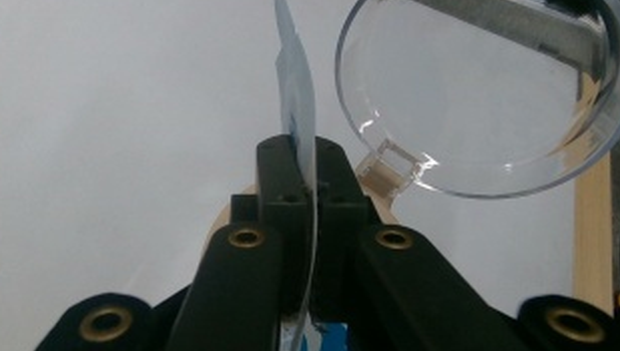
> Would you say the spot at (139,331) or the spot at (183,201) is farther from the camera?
spot at (183,201)
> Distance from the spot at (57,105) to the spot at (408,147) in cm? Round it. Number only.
21
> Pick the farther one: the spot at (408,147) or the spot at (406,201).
spot at (406,201)
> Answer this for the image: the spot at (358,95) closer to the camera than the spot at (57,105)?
Yes
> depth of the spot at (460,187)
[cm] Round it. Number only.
15
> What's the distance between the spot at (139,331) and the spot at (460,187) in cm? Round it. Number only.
12
